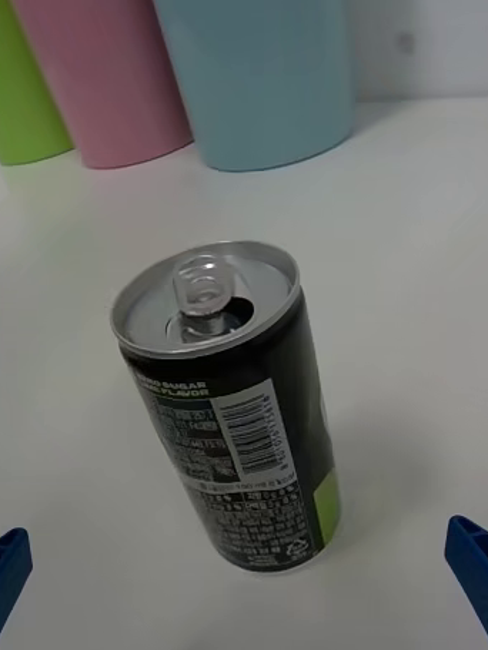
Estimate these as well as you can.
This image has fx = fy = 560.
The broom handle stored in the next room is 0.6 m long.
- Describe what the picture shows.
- An opened black drink can stands on a white surface between two blue gripper tips, with green, pink and light blue containers behind it.
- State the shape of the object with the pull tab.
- A cylinder
- Is the spot at pixel (408, 421) further back in the scene than the can @ (239, 405)? Answer yes or no.
- yes
- For this photo, is the spot at pixel (47, 201) or the spot at pixel (44, 599) closer to the camera?
- the spot at pixel (44, 599)
- Okay, how far behind the spot at pixel (77, 451) does the spot at pixel (478, 86) sit, in centimeters? Round it. Don't use digits.
- twenty-seven centimetres
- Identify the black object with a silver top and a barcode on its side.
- It is an opened drink can.
- Compare the depth of the spot at pixel (191, 46) and the spot at pixel (14, 610). Which is farther?
- the spot at pixel (191, 46)
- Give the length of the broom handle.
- 0.6 m
